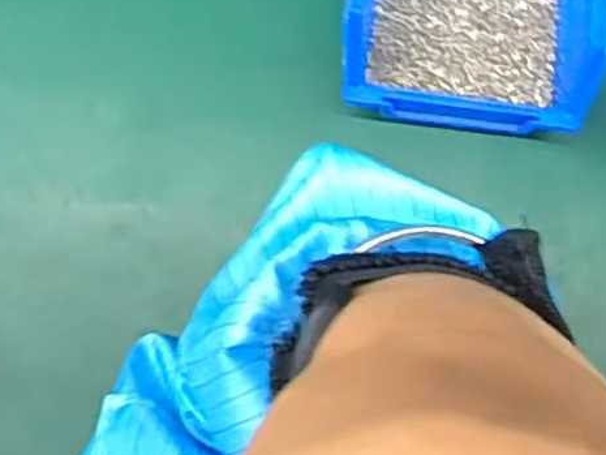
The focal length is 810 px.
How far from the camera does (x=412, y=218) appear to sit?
0.228 m

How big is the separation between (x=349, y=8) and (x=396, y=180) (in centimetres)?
11.6

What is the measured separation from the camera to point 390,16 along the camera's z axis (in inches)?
14.45

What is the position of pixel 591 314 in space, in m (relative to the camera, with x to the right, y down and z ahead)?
(0.138, 0.042, 0.375)

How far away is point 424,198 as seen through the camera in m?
0.229

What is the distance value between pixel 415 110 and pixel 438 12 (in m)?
0.052

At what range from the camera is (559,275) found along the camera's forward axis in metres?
0.374

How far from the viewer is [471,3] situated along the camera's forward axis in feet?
1.214

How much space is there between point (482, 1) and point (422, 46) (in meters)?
0.039

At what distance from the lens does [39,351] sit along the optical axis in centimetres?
38.0

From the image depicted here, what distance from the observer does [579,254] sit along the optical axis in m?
0.374

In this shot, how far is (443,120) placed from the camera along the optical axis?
0.354m

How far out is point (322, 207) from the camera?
0.221 m

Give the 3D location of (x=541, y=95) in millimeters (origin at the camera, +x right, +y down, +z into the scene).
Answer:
(109, -60, 358)

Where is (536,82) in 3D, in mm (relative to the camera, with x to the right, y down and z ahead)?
(107, -67, 359)

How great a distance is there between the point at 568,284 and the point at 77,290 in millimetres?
225
